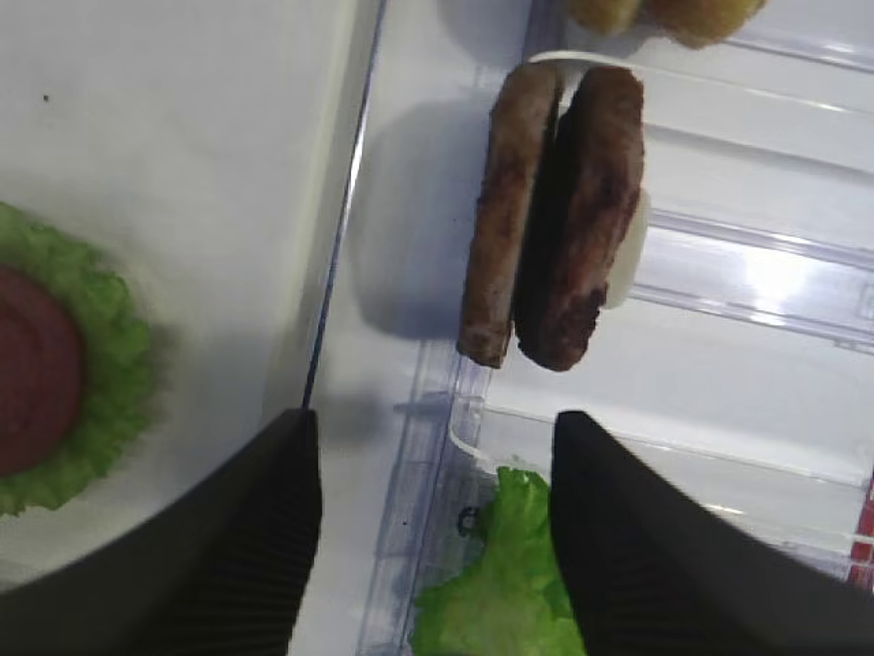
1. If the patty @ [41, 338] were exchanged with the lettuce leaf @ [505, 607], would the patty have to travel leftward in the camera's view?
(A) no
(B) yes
(A)
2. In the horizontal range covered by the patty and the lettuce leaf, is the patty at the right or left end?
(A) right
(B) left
(B)
